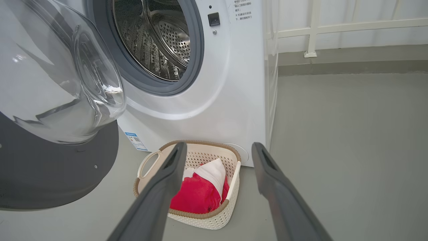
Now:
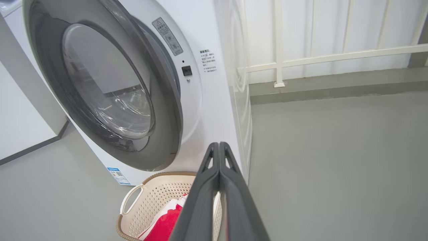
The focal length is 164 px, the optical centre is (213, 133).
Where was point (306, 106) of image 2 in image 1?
[339, 80]
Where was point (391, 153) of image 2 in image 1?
out of view
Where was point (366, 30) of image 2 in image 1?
out of view
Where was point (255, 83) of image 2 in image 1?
[283, 53]
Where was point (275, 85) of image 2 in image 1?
[305, 54]
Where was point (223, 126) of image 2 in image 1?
[251, 91]
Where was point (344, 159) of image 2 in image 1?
[379, 141]
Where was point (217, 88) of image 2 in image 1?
[249, 42]
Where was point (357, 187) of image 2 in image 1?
[392, 172]
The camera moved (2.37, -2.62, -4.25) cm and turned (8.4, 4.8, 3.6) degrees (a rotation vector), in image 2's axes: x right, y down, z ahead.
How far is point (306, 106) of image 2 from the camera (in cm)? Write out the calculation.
Same point in image 1: (339, 80)
Lens distortion: small
Corrected for the turn = (339, 80) rotated by (-8.4, -4.8, -3.6) degrees = (312, 101)
Parallax in x = 312 − 306 = 6 px, too small to triangulate
Estimated depth ≈ 106.7 cm
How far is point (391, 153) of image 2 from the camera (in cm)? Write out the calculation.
Same point in image 1: out of view, so can't triangulate
Estimated depth ≈ 62.5 cm
